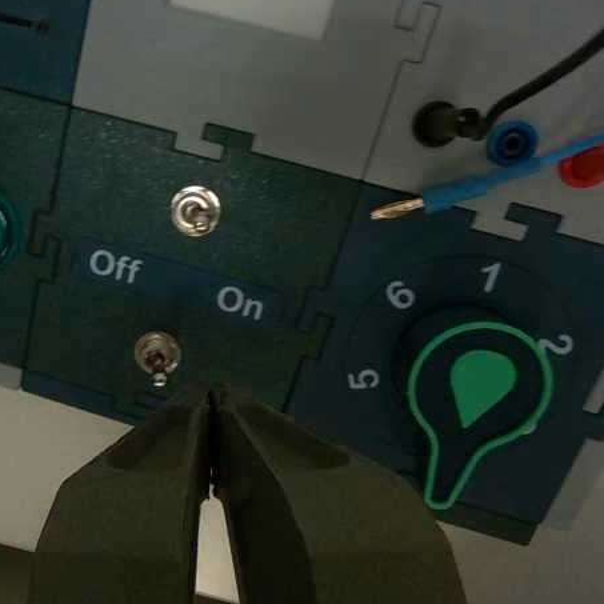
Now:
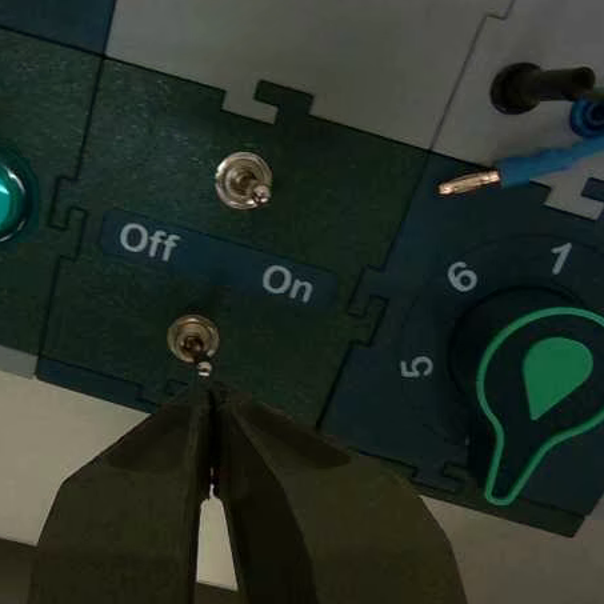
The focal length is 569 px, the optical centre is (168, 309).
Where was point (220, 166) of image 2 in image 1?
[174, 198]
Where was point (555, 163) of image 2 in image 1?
[474, 190]
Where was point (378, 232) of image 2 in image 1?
[319, 255]
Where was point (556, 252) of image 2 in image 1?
[486, 271]
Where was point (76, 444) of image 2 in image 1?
[74, 456]
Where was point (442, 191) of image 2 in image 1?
[373, 217]
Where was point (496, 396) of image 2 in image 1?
[428, 406]
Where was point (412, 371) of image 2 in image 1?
[359, 383]
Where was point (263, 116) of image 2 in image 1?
[210, 154]
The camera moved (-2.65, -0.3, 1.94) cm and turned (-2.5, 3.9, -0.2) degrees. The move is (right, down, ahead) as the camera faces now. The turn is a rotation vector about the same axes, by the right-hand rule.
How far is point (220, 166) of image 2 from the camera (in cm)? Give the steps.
Same point in image 1: (174, 198)
Lens distortion: small
Without the rotation = (174, 198) rotated by (2.5, -3.9, 0.2) degrees = (136, 172)
Shift in x = 136 - 220 = -84 px
Pixels from centre = 136 - 168 = -32 px
Depth = (focal length × move right - pixels from centre × move ahead) / shift = (569 × (-2.65) - (-32) × 1.94) / (-84) = (-1507.85 - (-62.08)) / (-84) = -1445.77 / (-84) = 17.2 cm
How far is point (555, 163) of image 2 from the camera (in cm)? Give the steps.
Same point in image 1: (474, 190)
Lens distortion: small
Without the rotation = (474, 190) rotated by (2.5, -3.9, 0.2) degrees = (429, 169)
Shift in x = 429 - 555 = -126 px
Pixels from centre = 429 - 168 = 261 px
Depth = (focal length × move right - pixels from centre × move ahead) / shift = (569 × (-2.65) - 261 × 1.94) / (-126) = (-1507.85 - 506.34) / (-126) = -2014.19 / (-126) = 16.0 cm
